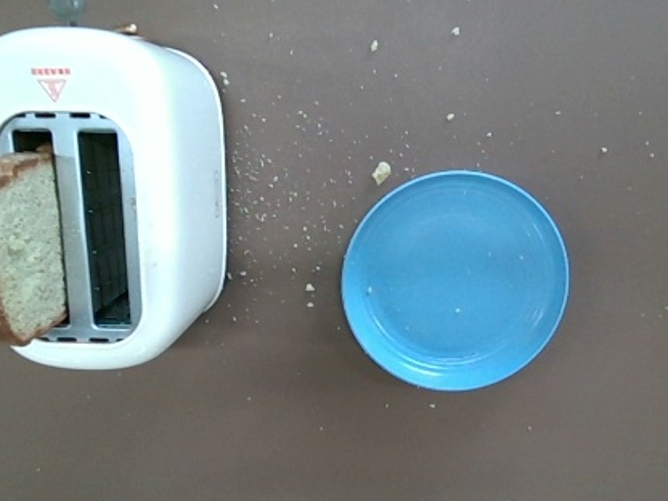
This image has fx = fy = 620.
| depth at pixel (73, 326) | 41.7 cm |
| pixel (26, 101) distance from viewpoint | 38.6 cm |
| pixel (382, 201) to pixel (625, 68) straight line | 23.1 cm |
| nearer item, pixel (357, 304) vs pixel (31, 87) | pixel (31, 87) |
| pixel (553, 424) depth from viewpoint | 58.4 cm |
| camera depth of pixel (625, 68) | 52.0 cm |
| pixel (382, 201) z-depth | 52.6 cm |
